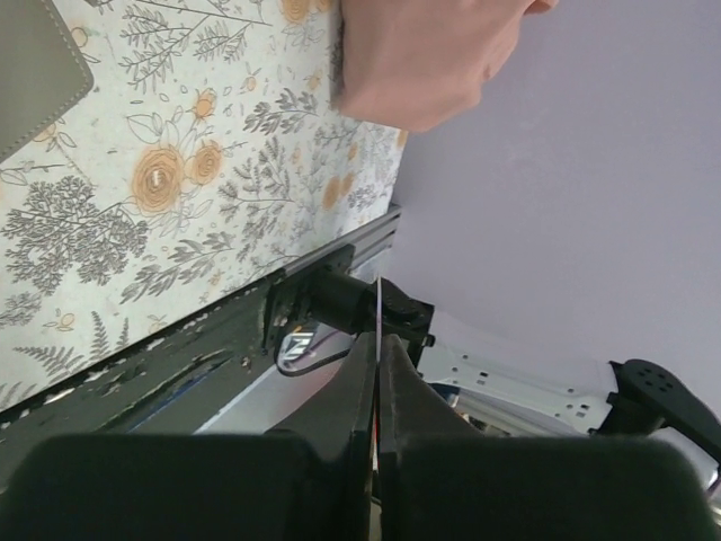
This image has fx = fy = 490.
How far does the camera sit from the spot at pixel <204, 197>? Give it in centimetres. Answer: About 33.3 cm.
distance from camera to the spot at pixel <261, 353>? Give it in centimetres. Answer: About 50.0 cm.
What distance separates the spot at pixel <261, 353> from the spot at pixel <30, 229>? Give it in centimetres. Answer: About 29.6 cm.
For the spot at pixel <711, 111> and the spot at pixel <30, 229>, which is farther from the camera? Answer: The spot at pixel <711, 111>.
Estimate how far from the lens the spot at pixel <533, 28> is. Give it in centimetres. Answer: About 66.4 cm.
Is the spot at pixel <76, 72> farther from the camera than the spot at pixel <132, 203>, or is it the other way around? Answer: The spot at pixel <132, 203>.
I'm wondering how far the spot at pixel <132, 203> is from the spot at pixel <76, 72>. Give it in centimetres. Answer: About 8.9 cm.
